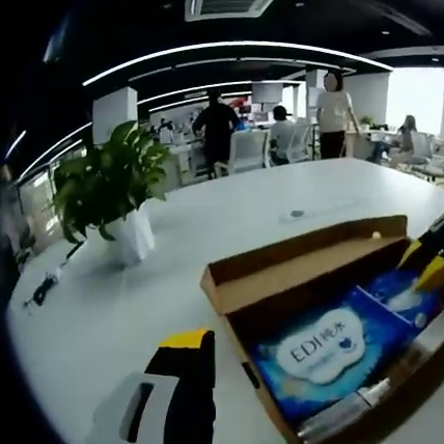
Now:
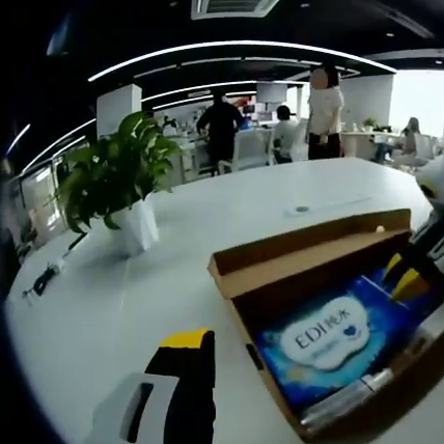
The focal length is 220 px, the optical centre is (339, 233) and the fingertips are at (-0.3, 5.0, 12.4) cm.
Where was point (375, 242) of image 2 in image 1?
[371, 250]
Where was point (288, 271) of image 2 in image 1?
[284, 282]
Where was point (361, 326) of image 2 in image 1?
[357, 338]
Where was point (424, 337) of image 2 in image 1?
[420, 350]
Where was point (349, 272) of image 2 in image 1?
[345, 282]
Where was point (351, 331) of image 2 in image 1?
[346, 344]
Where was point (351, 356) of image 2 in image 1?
[346, 369]
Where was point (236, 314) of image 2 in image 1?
[230, 331]
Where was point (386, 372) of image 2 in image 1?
[382, 384]
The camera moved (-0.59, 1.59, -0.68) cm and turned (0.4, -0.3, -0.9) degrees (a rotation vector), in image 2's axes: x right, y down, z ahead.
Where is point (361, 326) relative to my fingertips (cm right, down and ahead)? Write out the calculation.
Same point in image 1: (357, 338)
Lens distortion: too large to triangulate
Depth by eye ≈ 24.7 cm
Right of the camera ≈ 2.7 cm
Down from the camera ≈ 11.1 cm
Offset = (right, down, depth) − fingertips = (2.7, 11.1, 24.7) − (-0.3, 5.0, 12.4) = (3.0, 6.1, 12.3) cm
Between the fingers? no
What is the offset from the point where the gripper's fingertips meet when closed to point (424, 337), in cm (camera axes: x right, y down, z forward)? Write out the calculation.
Same point in image 1: (420, 350)
Lens distortion: too large to triangulate
Depth by eye ≈ 21.2 cm
Right of the camera ≈ 9.5 cm
Down from the camera ≈ 11.6 cm
Offset = (right, down, depth) − fingertips = (9.5, 11.6, 21.2) − (-0.3, 5.0, 12.4) = (9.8, 6.6, 8.8) cm
Between the fingers? no
